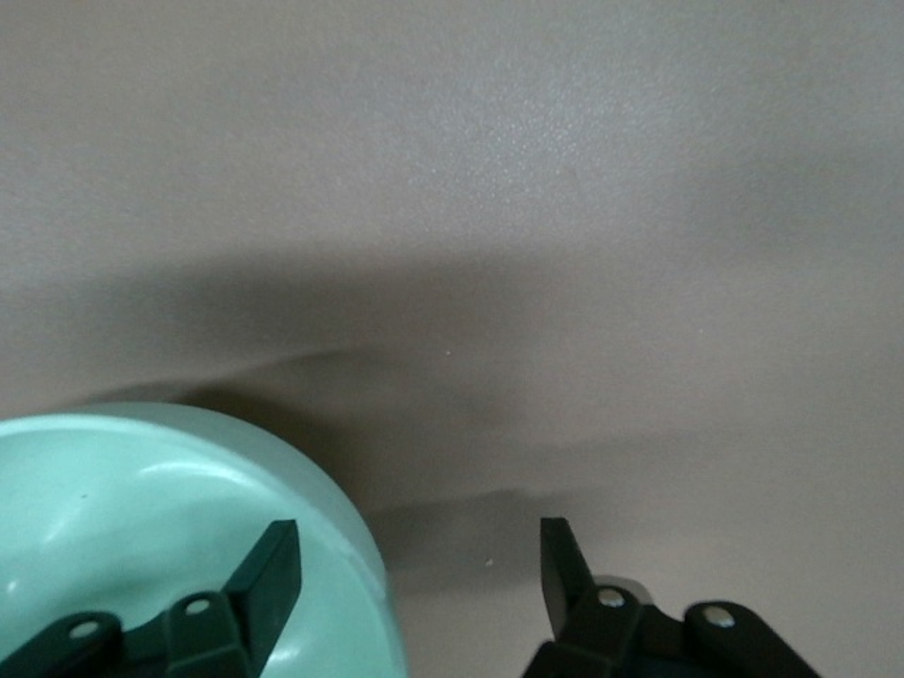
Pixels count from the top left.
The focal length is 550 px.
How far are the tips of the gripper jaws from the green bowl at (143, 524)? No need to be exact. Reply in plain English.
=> Looks like 8 cm.
